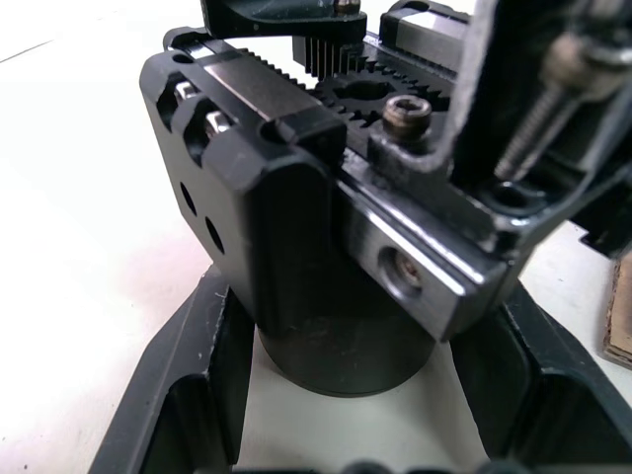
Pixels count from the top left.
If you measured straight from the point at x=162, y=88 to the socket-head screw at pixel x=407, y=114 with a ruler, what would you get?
approx. 39 millimetres
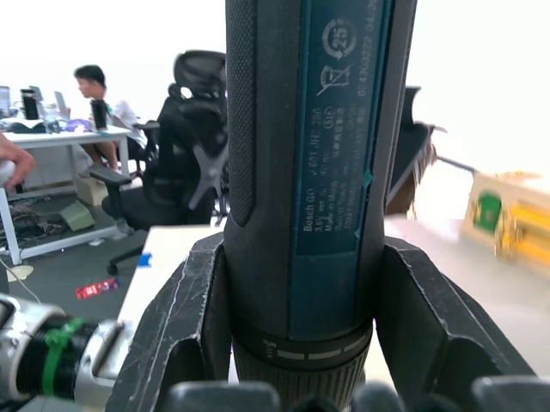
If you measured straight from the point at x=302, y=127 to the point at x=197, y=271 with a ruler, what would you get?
approx. 36 millimetres
